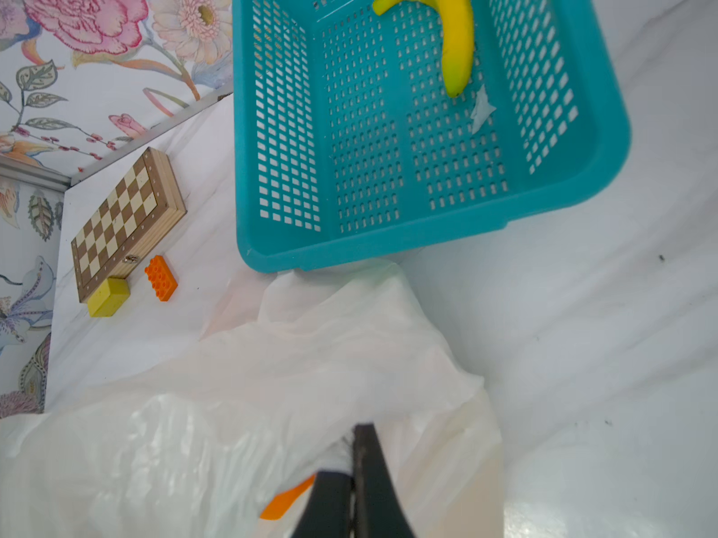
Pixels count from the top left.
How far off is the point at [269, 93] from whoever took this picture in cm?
approximately 29.9 cm
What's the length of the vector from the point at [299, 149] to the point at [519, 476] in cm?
approximately 33.7 cm
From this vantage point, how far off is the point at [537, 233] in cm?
approximately 25.5 cm
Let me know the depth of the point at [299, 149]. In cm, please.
approximately 31.7 cm
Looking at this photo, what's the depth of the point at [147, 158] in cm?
approximately 45.2 cm
